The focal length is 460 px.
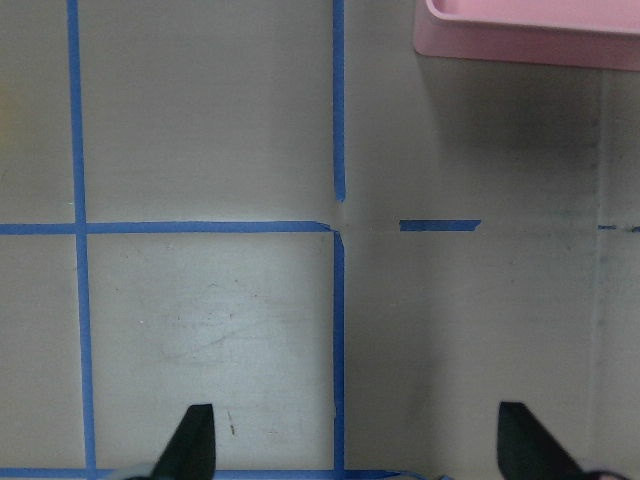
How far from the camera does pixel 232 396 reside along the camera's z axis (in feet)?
1.46

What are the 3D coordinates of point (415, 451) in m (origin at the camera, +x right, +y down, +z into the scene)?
(0.089, 0.202, 0.447)

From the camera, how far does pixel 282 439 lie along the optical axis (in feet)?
1.47

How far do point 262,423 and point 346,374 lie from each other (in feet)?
0.31

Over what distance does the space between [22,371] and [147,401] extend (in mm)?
124

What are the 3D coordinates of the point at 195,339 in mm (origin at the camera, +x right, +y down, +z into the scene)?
(-121, 93, 441)

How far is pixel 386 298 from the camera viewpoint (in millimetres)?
436

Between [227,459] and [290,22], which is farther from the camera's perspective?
[227,459]

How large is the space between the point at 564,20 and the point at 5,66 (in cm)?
50.8

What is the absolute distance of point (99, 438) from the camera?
1.476 ft

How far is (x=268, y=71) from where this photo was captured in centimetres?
42.1

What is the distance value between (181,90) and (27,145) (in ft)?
0.50

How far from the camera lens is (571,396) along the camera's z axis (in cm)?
44.0

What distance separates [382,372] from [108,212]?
298 mm

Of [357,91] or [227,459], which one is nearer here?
[357,91]

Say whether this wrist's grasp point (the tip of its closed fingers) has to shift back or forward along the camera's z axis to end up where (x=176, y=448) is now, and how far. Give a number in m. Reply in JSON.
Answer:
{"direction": "back", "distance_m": 0.043}

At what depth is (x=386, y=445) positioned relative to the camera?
1.465 feet

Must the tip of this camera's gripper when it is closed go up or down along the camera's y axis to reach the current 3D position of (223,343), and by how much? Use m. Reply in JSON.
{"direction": "down", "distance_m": 0.039}

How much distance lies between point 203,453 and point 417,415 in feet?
1.16

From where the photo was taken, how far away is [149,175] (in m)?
0.43

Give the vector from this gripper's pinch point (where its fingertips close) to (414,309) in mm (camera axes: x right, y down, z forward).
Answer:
(74, 6, 276)

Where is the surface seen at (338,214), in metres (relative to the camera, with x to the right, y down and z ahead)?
(0.015, -0.026, 0.430)

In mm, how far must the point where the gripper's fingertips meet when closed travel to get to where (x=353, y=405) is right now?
301

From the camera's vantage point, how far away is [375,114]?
42.2cm
